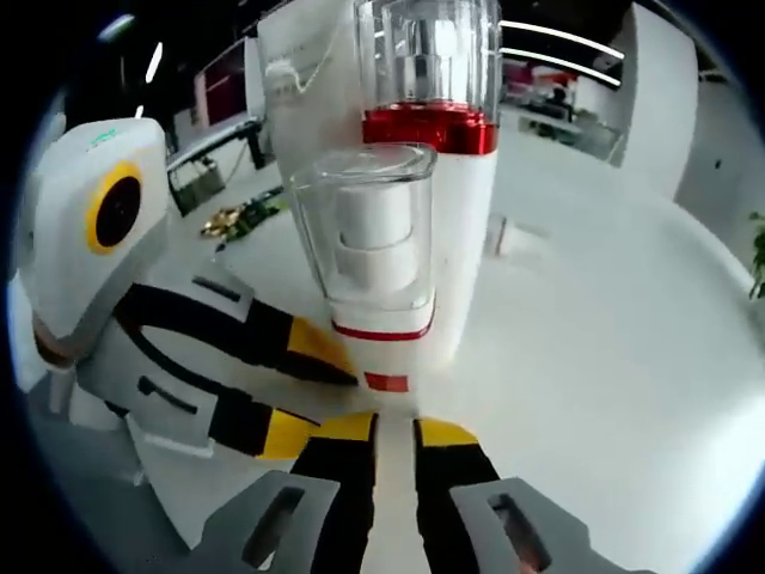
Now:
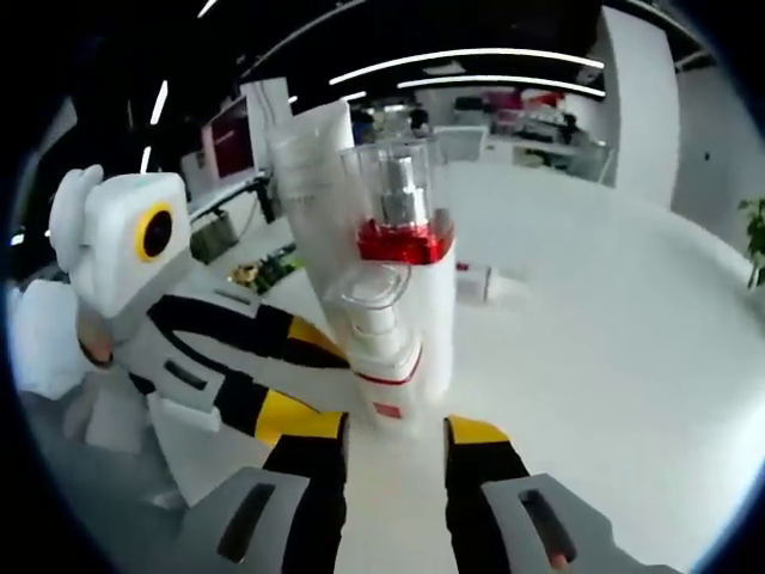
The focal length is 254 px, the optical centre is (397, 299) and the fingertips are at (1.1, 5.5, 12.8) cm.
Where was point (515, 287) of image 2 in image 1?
[530, 243]
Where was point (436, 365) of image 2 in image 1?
[452, 318]
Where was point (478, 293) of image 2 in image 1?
[492, 242]
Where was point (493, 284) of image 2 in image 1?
[507, 235]
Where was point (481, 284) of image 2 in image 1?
[495, 232]
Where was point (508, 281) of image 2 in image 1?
[523, 235]
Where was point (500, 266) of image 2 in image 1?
[515, 219]
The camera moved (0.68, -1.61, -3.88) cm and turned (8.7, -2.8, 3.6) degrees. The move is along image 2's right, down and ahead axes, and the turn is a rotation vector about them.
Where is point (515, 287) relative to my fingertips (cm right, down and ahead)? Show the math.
Match in image 1: (530, 243)
Lens distortion: too large to triangulate
Depth ≈ 24.5 cm
Right of the camera ≈ 12.3 cm
Down from the camera ≈ -1.2 cm
Offset = (right, down, depth) - fingertips = (12.3, -1.2, 24.5) - (1.1, 5.5, 12.8) = (11.2, -6.7, 11.7) cm
Would closing now pinch that exact spot? no
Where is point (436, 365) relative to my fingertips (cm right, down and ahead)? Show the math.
Match in image 1: (452, 318)
Lens distortion: small
Without the rotation = (452, 318) rotated by (-8.7, 2.8, -3.6) degrees = (469, 354)
Shift in x = 469 - 436 = 33 px
Pixels from centre = 469 - 397 = 72 px
Depth = (focal length × move right - pixels from centre × move ahead) / shift = (254 × 0.68 - 72 × (-3.88)) / 33 = (172.72 - (-279.36)) / 33 = 452.08 / 33 = 13.7 cm
Right of the camera ≈ 2.2 cm
Down from the camera ≈ 3.7 cm
Offset = (right, down, depth) - fingertips = (2.2, 3.7, 13.7) - (1.1, 5.5, 12.8) = (1.1, -1.8, 0.9) cm
Would closing now pinch that exact spot? no
